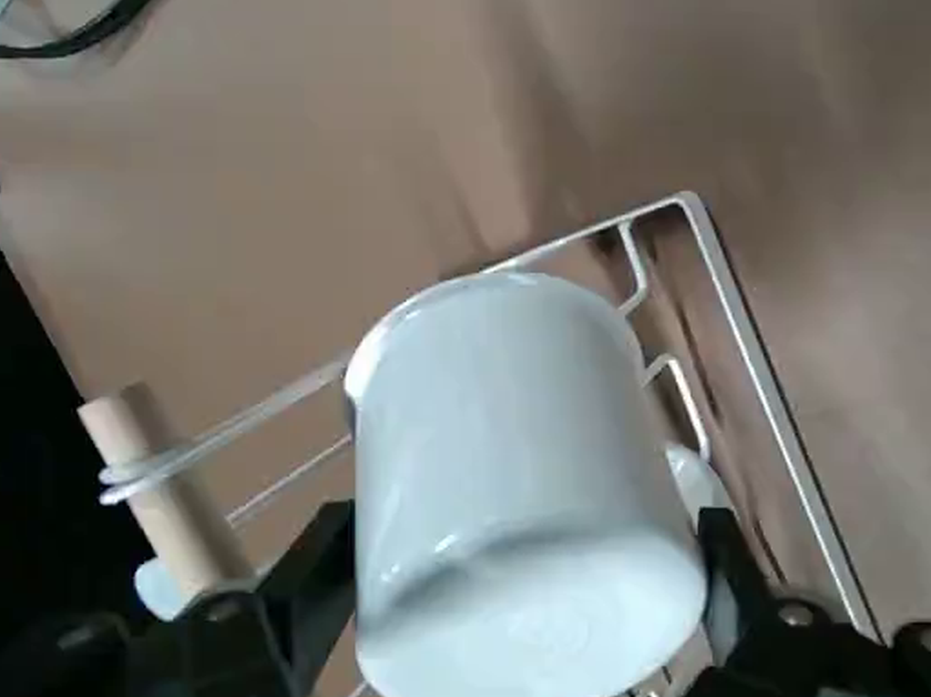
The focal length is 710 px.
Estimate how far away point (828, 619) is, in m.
0.10
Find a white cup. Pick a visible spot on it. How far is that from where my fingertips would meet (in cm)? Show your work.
Where the fingertips would meet: at (532, 526), depth ~ 15.6 cm
White cup: at (518, 505), depth ~ 11.5 cm
Forward = object depth - fingertip depth = 11.5 - 15.6 = -4.1 cm
Right of the fingertips ~ 0.0 cm
Down from the fingertips ~ -1.7 cm
Straight-line distance = sqrt(forward**2 + right**2 + down**2) = sqrt((-4.1)**2 + 0.0**2 + (-1.7)**2) = 4.4 cm
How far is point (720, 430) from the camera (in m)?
0.27
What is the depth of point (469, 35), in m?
0.27
